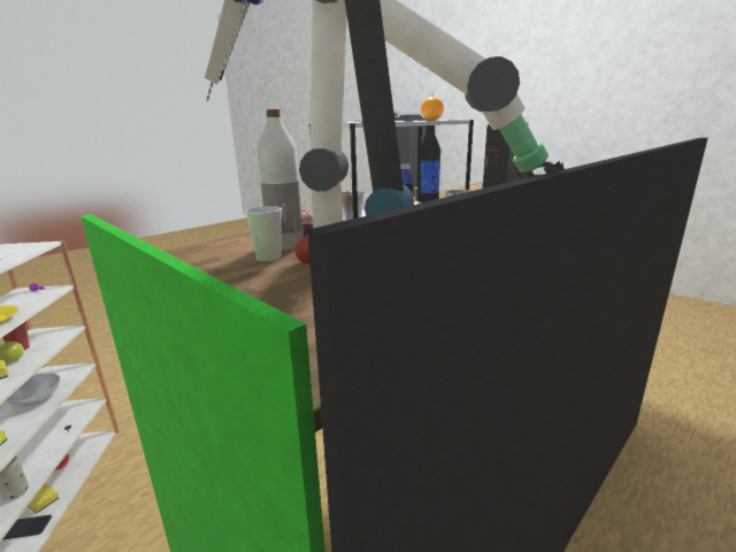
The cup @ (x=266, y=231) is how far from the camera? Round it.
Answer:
35 inches.
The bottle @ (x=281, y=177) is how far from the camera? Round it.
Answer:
37 inches.
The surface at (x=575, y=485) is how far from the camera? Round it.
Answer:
45 inches.
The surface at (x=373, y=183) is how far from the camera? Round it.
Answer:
24 inches.
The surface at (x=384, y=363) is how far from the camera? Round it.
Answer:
15 inches.
